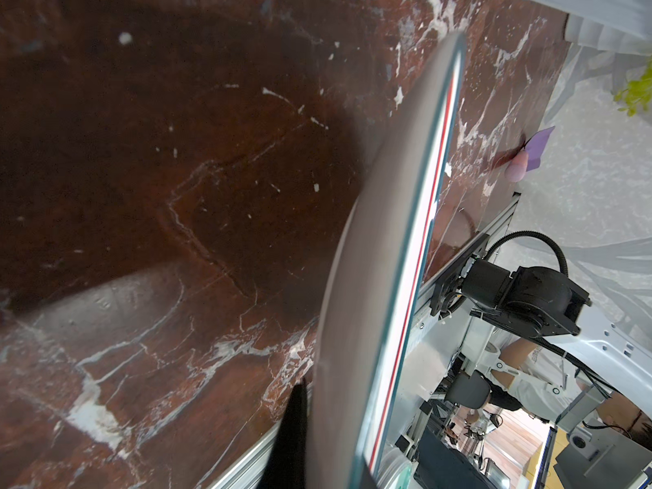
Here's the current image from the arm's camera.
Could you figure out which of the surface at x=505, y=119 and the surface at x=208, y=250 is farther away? surface at x=505, y=119
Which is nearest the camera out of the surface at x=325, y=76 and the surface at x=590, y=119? surface at x=325, y=76
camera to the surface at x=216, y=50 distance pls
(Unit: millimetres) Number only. 94
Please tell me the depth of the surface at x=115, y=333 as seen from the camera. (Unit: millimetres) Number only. 104
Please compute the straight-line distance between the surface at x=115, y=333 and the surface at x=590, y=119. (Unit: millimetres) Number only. 777
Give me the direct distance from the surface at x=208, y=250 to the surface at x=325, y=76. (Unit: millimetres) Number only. 94
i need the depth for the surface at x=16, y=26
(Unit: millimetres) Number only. 62
